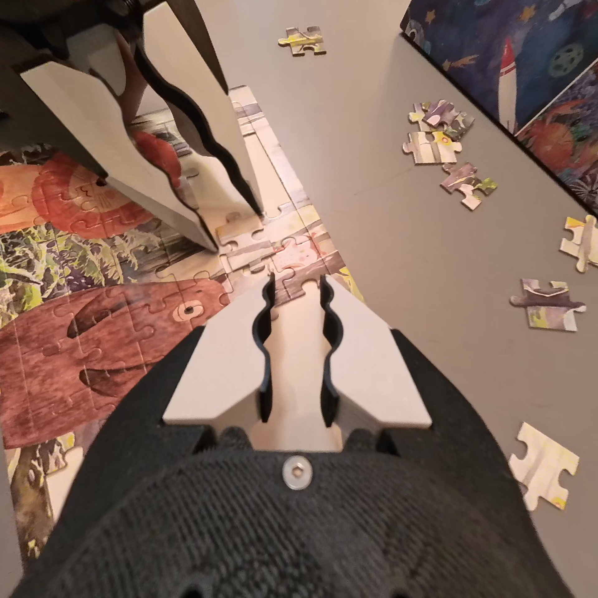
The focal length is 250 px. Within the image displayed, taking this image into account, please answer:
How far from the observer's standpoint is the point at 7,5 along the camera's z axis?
91 mm

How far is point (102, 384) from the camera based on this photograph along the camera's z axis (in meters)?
0.144

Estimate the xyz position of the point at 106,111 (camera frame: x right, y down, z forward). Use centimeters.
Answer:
(-8.8, -8.6, 11.5)

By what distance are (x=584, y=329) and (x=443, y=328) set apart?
9.6cm

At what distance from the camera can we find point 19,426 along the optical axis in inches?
5.37

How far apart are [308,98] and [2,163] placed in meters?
0.234

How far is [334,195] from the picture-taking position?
0.187 meters

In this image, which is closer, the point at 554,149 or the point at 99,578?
the point at 99,578

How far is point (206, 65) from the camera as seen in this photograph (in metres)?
0.131

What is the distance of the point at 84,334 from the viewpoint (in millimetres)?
151

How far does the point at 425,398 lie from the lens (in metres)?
0.069

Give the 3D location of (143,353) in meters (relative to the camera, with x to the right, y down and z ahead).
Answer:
(-0.093, 0.032, 0.150)

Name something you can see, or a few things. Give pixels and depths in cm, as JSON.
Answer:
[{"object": "grey tabletop", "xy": [372, 226], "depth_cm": 18.1}, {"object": "dark picture board", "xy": [517, 64], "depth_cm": 18.9}]

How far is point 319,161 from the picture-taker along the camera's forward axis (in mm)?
194

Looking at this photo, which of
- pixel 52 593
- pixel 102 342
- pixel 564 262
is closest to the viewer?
pixel 52 593

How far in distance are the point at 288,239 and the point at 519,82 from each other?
215 mm

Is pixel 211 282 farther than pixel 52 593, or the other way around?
pixel 211 282

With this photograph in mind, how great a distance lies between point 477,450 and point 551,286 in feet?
0.607
